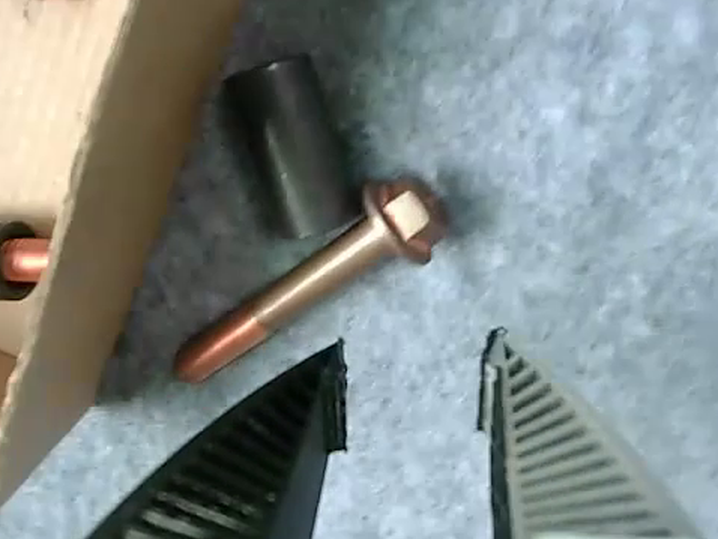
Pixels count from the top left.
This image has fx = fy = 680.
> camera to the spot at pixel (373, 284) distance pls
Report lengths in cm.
15.6 cm
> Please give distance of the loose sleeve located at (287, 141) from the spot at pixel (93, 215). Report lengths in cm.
4.4 cm
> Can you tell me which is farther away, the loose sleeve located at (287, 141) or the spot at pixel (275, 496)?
the loose sleeve located at (287, 141)
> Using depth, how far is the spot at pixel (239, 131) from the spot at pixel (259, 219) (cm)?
2.0 cm
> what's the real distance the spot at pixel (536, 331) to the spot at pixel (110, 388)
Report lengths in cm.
10.9 cm
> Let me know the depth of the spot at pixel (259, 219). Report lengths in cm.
15.5 cm
